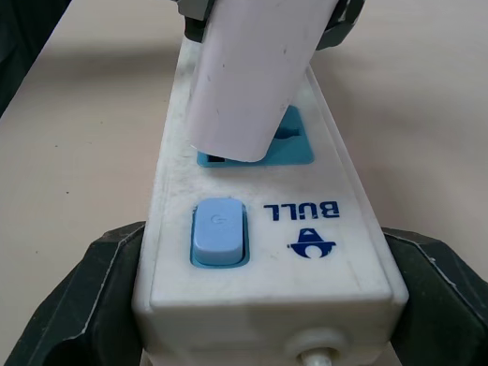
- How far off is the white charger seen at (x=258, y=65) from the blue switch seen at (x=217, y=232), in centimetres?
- 4.0 cm
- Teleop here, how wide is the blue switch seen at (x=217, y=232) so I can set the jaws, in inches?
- 0.5 in
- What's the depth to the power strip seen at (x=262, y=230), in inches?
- 3.3 in
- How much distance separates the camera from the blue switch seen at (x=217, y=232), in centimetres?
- 8.0 cm
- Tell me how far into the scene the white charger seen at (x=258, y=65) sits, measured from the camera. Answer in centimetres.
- 8.5 cm
